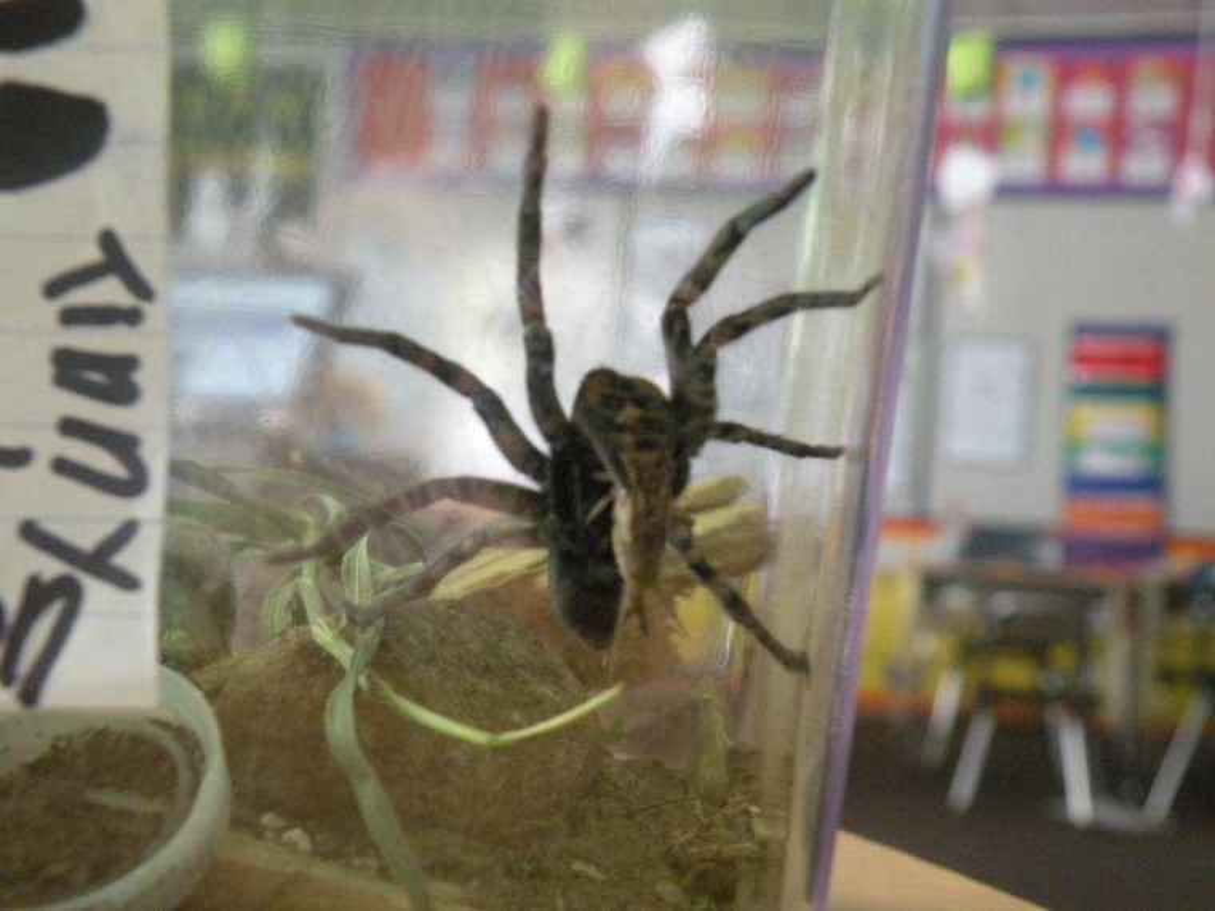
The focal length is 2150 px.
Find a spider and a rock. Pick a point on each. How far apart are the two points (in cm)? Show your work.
Spider: pixel (597, 441), depth: about 22.4 cm
Rock: pixel (402, 748), depth: about 21.1 cm
Gap in the image plane: about 3.6 cm
Depth gap = 22.4 - 21.1 = 1.3 cm
Straight-line distance = sqrt(gap in the image plane^2 + depth gap^2) = sqrt(3.6^2 + 1.3^2) = 3.8 cm
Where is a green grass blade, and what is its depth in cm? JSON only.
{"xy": [366, 775], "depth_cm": 20.8}
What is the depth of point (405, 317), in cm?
22.9
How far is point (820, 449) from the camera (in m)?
0.243
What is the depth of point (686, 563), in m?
0.232
